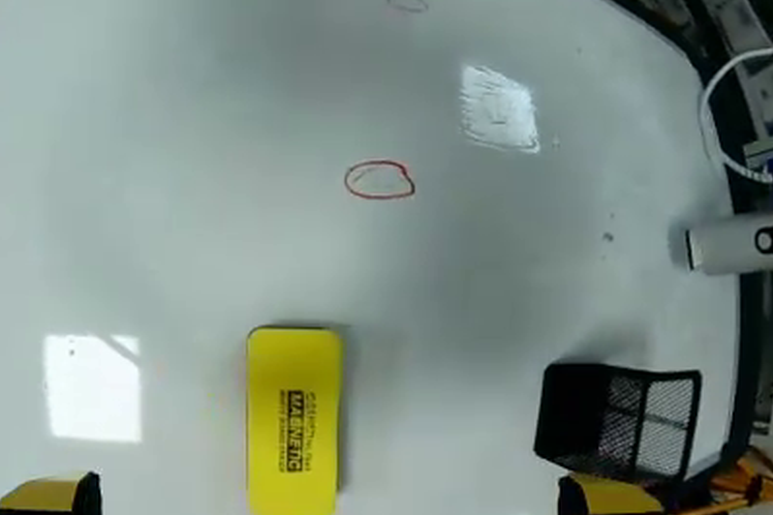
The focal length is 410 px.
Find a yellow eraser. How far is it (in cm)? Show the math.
Location: (291, 363)
Edges: (247, 424), (338, 424)
Size in pixels = 338 - 247 = 91 px
True size ≈ 4.8 cm
Depth = focal length * true size / size in pixels = 410 * 4.8 / 91 = 21.6 cm
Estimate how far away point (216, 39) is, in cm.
22.9
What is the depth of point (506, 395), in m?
0.26
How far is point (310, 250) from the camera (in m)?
0.24
